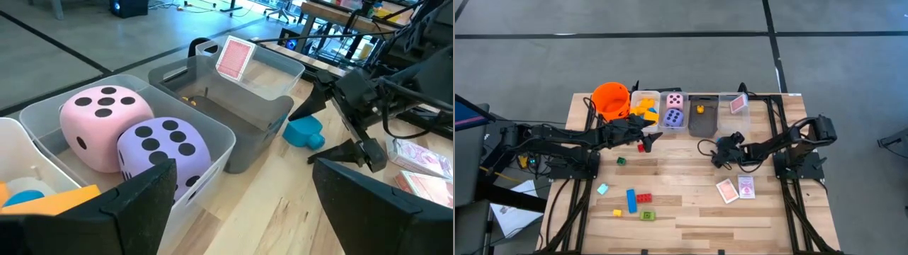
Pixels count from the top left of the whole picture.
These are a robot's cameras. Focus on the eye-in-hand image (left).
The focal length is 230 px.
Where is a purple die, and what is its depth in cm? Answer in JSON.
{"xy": [164, 152], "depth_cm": 21.6}
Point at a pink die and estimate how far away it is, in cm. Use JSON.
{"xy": [107, 127], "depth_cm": 23.6}
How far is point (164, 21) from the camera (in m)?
3.371
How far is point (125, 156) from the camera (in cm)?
21.6
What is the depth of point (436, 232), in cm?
5.1
